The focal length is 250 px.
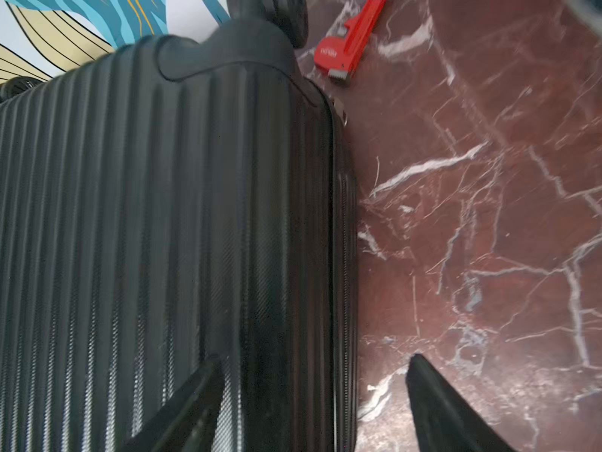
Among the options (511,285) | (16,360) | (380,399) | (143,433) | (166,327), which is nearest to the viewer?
(143,433)

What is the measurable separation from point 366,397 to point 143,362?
7.33 inches

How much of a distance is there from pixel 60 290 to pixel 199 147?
4.41 inches

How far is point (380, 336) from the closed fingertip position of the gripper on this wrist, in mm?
149

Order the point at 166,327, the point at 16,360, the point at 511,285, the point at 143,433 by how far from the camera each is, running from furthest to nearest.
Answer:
the point at 511,285, the point at 16,360, the point at 166,327, the point at 143,433

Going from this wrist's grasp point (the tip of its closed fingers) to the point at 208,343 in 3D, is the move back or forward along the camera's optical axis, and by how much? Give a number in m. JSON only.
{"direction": "forward", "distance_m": 0.024}

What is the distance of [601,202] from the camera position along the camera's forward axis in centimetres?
17.1

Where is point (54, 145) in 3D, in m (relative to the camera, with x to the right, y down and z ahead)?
(-0.154, -0.047, 0.167)

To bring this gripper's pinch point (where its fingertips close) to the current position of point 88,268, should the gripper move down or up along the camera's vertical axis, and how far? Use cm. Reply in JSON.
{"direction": "up", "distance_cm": 2.8}

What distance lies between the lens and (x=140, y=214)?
0.14m

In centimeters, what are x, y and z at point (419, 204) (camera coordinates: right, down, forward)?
(10.4, -1.8, 21.6)

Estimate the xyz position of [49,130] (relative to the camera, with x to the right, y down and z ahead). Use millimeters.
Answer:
(-162, -57, 172)

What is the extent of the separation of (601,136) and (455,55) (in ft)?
0.40

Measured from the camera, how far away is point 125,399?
12.9 cm

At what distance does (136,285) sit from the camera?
0.13 meters

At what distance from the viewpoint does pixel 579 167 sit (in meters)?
0.18

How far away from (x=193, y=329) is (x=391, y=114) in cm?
22.4

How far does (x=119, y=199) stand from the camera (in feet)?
0.47

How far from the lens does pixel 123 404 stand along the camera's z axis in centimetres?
12.9

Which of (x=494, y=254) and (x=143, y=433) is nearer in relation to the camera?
(x=143, y=433)

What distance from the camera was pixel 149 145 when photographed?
0.14 meters

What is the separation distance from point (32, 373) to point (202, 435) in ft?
0.45

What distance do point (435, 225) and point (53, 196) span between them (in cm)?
26.9

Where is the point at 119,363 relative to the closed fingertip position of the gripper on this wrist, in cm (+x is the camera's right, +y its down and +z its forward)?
(-9.6, 1.5, 3.7)

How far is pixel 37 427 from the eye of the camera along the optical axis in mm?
145

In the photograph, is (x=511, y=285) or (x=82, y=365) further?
(x=511, y=285)
